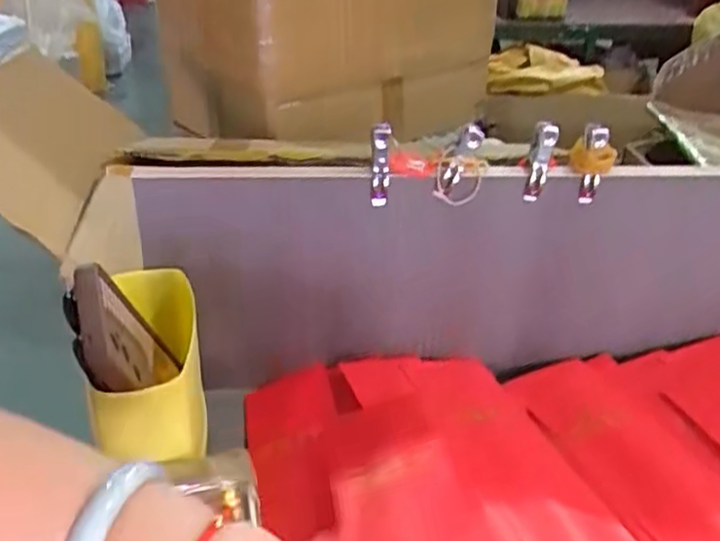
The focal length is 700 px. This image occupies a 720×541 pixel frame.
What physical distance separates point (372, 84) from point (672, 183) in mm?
540

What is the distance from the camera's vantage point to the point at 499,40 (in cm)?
210.3

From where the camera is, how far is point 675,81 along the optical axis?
3.063ft

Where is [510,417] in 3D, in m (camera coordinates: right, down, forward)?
(0.113, 0.111, 0.528)

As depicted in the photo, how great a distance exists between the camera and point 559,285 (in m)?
0.580

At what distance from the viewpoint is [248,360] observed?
635 millimetres

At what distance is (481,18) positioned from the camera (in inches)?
40.98

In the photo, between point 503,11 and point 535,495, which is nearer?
point 535,495

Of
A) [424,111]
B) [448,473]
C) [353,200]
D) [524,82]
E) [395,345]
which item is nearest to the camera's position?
[448,473]

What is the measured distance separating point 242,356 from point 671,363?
0.374 m

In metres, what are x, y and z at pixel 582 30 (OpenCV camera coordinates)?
(0.702, -0.757, 2.206)

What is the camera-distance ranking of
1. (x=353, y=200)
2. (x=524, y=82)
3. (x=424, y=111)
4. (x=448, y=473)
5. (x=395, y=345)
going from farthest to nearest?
1. (x=524, y=82)
2. (x=424, y=111)
3. (x=395, y=345)
4. (x=353, y=200)
5. (x=448, y=473)

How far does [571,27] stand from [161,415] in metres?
2.086

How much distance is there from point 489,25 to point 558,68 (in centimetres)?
110.8

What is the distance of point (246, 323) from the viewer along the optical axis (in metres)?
0.620

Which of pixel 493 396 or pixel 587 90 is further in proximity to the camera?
pixel 587 90

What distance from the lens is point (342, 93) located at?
965 mm

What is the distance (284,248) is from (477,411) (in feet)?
0.658

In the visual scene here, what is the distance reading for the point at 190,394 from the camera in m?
0.446

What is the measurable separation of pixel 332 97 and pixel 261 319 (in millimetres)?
443

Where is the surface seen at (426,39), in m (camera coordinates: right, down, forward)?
(0.094, -0.325, 0.983)

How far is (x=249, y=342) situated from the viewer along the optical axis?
0.628 meters

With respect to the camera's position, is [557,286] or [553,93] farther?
[553,93]
